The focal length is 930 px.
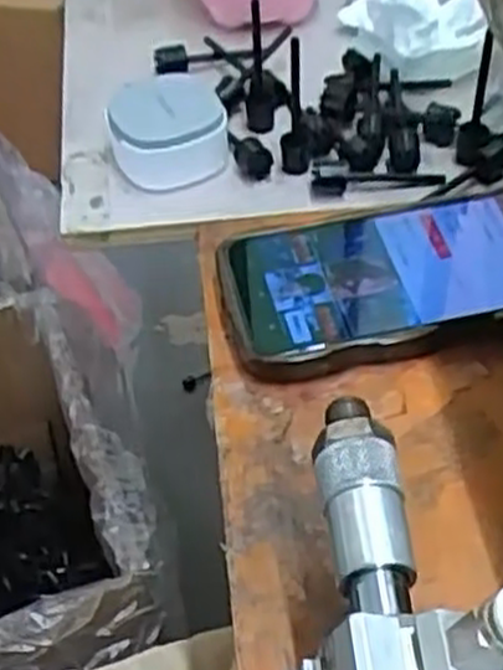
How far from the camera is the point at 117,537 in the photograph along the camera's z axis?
25.00 inches

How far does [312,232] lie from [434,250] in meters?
0.053

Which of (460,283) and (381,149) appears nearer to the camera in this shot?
(460,283)

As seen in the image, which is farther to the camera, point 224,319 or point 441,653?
point 224,319

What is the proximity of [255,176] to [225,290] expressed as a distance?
0.088 metres

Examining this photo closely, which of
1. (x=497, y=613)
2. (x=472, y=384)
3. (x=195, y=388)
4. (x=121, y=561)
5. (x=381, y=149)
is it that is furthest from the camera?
(x=195, y=388)

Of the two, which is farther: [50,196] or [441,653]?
[50,196]

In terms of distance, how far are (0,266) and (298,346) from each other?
1.701 ft

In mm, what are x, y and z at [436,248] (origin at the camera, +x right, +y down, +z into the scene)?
(79, -35, 406)

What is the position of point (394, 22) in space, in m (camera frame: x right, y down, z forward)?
(0.071, -0.149, 0.490)

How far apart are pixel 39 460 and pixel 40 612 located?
12.63 inches

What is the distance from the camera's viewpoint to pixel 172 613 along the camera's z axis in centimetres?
61.9

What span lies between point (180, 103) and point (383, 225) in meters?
0.124

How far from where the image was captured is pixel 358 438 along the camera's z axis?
259 millimetres

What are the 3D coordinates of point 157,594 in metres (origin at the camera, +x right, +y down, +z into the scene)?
(-0.064, 0.175, 0.607)

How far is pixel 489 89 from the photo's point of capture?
463mm

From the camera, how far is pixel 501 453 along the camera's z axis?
344mm

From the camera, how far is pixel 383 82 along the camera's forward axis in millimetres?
499

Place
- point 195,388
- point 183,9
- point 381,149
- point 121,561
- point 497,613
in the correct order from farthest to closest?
point 195,388 → point 121,561 → point 183,9 → point 381,149 → point 497,613

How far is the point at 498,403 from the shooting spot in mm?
359

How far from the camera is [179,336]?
142.6 cm

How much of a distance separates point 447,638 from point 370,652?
0.056 ft

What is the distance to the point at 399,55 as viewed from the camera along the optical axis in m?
0.494
